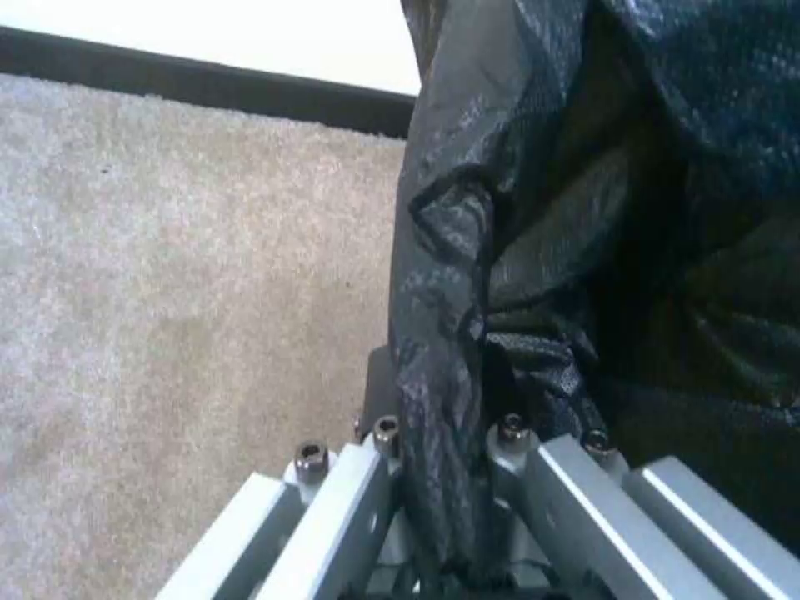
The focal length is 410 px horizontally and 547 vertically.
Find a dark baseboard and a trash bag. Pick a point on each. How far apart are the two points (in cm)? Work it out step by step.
Dark baseboard: at (34, 55), depth ≈ 52.9 cm
Trash bag: at (596, 259), depth ≈ 15.6 cm
Gap in the image plane ≈ 60.4 cm
Depth gap = 52.9 − 15.6 = 37.3 cm
Distance = √(gap in the image plane² + depth gap²) = √(60.4² + 37.3²) = 71.0 cm
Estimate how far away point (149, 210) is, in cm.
50.6
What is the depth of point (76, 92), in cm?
55.1
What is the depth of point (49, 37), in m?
0.509
